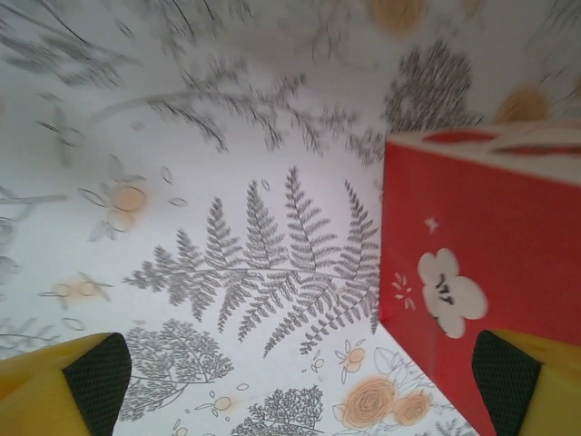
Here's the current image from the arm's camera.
> Is the robot's tool lined up with the white flower located at 455,299, allowing 5 cm of error? Answer yes or no.
No
> How far to go forward till I'm level with the white flower located at 455,299? Measure in centimeters.
4.3 cm
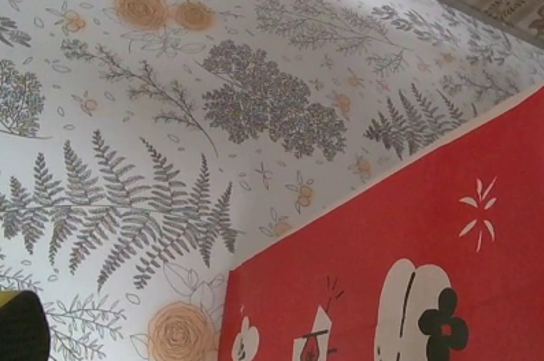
> Is the robot's tool lined up with the red paper bag located at 402,322, allowing 4.5 cm of error? Answer yes or no.
No
> How far to go forward till I'm level with the red paper bag located at 402,322? Measure in centimeters.
5.2 cm
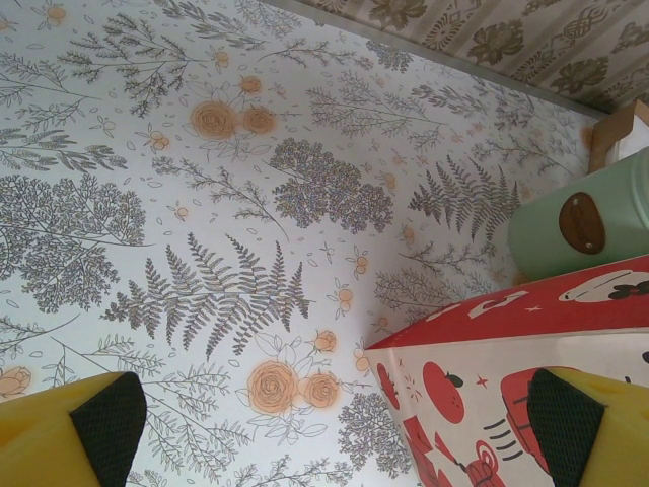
> How far to go forward till I'm level with the green cup located at 591,223? Measure in centimeters.
25.4 cm
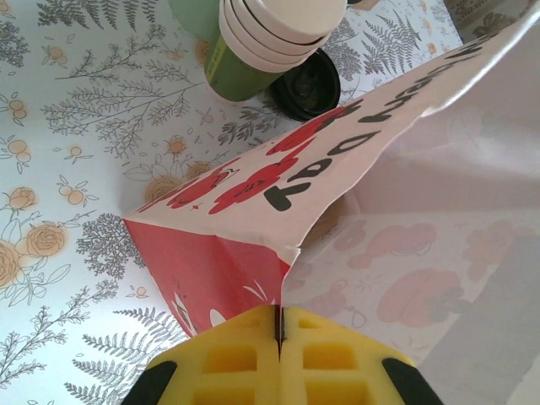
> How far to go forward till I'm level with the paper bag located at 441,202? Measure in centimeters.
17.1 cm
